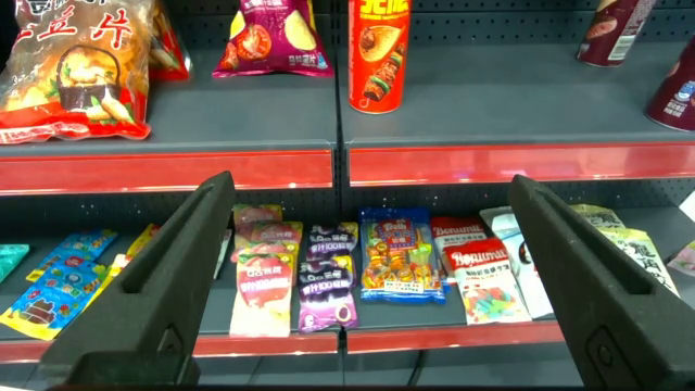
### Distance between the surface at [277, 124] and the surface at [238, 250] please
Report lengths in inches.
16.6

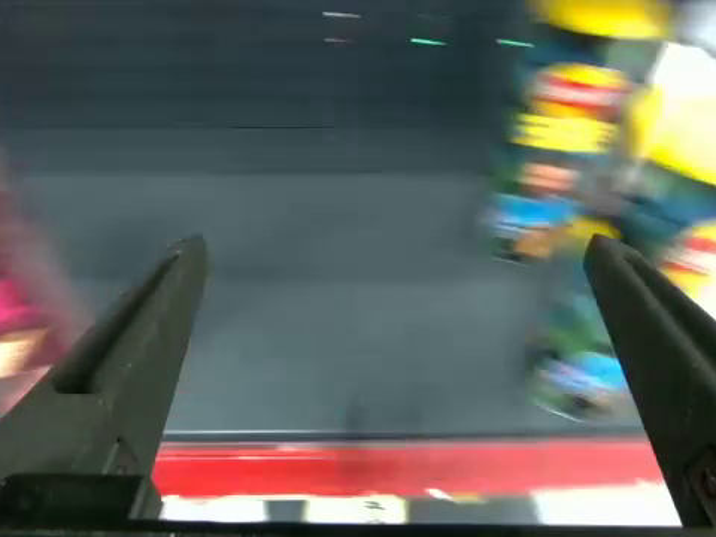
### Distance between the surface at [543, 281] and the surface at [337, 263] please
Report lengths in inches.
7.2

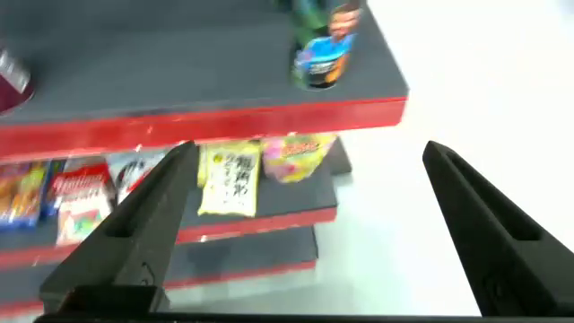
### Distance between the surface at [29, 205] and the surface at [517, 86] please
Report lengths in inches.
94.7

